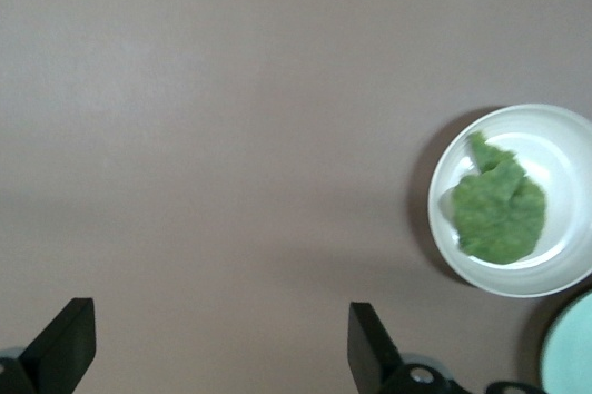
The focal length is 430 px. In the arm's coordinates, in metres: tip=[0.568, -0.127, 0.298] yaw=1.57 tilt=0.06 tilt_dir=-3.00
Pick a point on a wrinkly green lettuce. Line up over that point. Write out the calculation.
Wrinkly green lettuce: pixel (499, 205)
Spot straight below the gripper: (243, 210)
Error right in the picture ≈ 0.260 m
Error up in the picture ≈ 0.003 m
Picture right, in the arm's axes = (cos(yaw), sin(yaw)) = (cos(1.57), sin(1.57)) = (0.001, 1.000)
Picture up, in the arm's axes = (-sin(yaw), cos(yaw)) = (-1.000, 0.001)
Move = error right × picture right + error up × picture up = 0.260 × (0.001, 1.000) + 0.003 × (-1.000, 0.001) = (-0.003, 0.260) m
Goal = tip + move = (0.568, -0.127) + (-0.003, 0.260) = (0.565, 0.133) m
Distance to move = √((-0.003)² + 0.260²) = 0.260 m
Lined up to begin with (within 0.02 m)? 0.260 ≥ 0.02, so no
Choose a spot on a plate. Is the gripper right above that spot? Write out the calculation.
Plate: pixel (555, 144)
Spot straight below the gripper: (243, 210)
Error right in the picture ≈ 0.327 m
Error up in the picture ≈ 0.064 m
Picture right, in the arm's axes = (cos(yaw), sin(yaw)) = (cos(1.57), sin(1.57)) = (0.001, 1.000)
Picture up, in the arm's axes = (-sin(yaw), cos(yaw)) = (-1.000, 0.001)
Move = error right × picture right + error up × picture up = 0.327 × (0.001, 1.000) + 0.064 × (-1.000, 0.001) = (-0.064, 0.327) m
Goal = tip + move = (0.568, -0.127) + (-0.064, 0.327) = (0.504, 0.200) m
Distance to move = √((-0.064)² + 0.327²) = 0.333 m
Lined up (within 0.02 m)? 0.333 ≥ 0.02, so no
